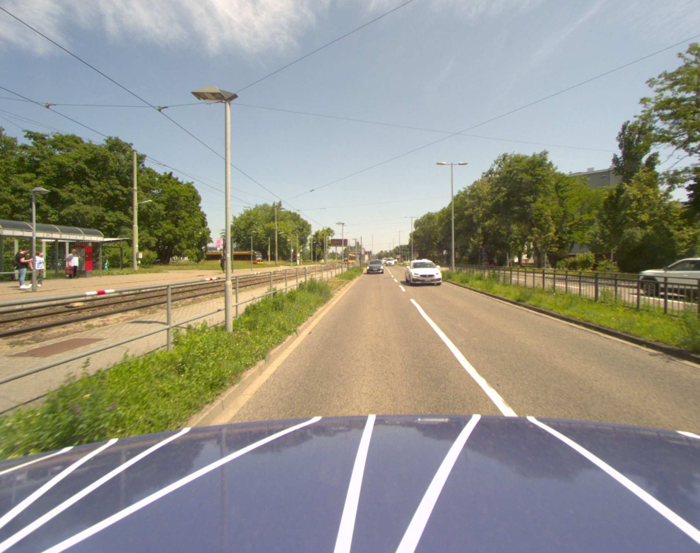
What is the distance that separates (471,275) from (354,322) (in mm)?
11827

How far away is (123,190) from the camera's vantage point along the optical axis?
37.0 m

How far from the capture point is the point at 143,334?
6.10 metres

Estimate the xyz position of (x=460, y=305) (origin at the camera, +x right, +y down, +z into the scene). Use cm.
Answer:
(392, 102, 1064)

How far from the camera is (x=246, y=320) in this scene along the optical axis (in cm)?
655

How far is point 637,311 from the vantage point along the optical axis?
7780 mm

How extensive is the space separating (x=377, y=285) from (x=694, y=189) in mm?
25286

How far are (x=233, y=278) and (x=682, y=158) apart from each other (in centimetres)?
3062

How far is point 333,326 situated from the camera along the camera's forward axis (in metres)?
7.75

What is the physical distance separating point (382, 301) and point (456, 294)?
3873 millimetres

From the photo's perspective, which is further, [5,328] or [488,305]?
[488,305]

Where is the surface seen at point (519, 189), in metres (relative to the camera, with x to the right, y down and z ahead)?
(22.00, -11.32, 37.98)

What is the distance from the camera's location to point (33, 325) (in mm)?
2609

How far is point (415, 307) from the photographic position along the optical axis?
10290mm

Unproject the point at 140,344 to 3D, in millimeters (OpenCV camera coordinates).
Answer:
(-3425, 1111, 5450)

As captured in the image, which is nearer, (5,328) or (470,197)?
(5,328)

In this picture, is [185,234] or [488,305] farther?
[185,234]

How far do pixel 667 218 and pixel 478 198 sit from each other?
31527mm

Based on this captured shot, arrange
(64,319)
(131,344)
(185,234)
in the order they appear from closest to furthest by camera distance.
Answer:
(64,319), (131,344), (185,234)

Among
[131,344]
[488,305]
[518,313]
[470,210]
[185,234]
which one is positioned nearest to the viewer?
[131,344]

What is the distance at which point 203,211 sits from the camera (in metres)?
58.2

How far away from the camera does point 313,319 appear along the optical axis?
27.2 ft

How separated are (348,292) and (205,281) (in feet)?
32.6
